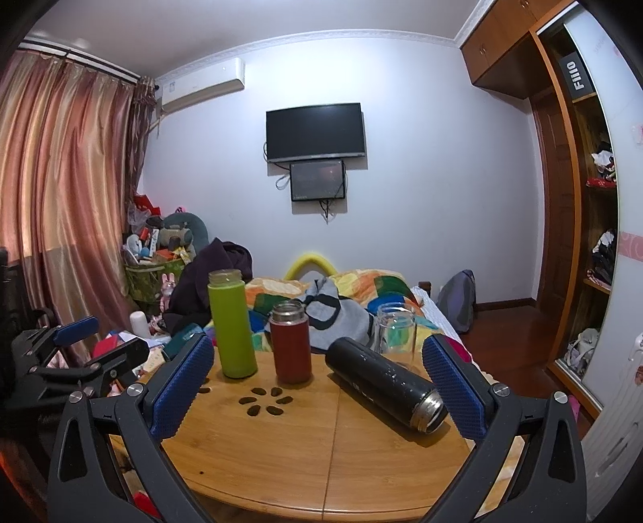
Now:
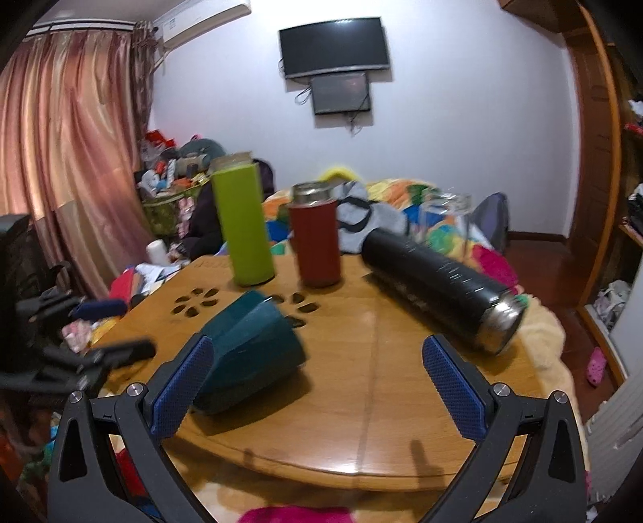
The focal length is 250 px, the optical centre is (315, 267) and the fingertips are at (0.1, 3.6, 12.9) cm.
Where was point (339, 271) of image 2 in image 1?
[310, 370]
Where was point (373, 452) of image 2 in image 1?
[333, 497]
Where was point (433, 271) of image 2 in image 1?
[379, 376]
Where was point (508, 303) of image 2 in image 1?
[433, 398]
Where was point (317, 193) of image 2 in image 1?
[293, 315]
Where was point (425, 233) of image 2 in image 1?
[381, 334]
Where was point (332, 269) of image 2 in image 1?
[303, 370]
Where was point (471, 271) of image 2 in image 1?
[408, 376]
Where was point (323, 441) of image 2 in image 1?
[296, 490]
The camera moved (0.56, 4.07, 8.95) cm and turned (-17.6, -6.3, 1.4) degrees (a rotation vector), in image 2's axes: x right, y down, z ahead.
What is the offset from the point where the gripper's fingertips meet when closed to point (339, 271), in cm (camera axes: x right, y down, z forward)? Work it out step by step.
Match in image 1: (310, 370)
Lens distortion: too large to triangulate
Depth by eye ~ 32.5 cm
Right of the camera = (x - centre x) * depth / focal length = (339 - 315) * 32.5 / 250 = 3.1 cm
Down from the camera = (y - centre y) * depth / focal length = (271 - 267) * 32.5 / 250 = 0.5 cm
From the fingertips = (right, down, depth) - fingertips = (3.1, 0.5, 32.5) - (0.1, 3.6, 12.9) = (3.0, -3.1, 19.6) cm
Between the fingers? no
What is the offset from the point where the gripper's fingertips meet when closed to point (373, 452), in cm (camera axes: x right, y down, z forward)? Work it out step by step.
Match in image 1: (333, 497)
Lens distortion: too large to triangulate
Depth by eye ~ 12.7 cm
Right of the camera ~ 3.8 cm
Down from the camera ~ 12.2 cm
From the fingertips = (right, down, depth) - fingertips = (3.8, 12.2, 12.7) - (0.1, 3.6, 12.9) = (3.7, 8.6, -0.2) cm
Between the fingers? no
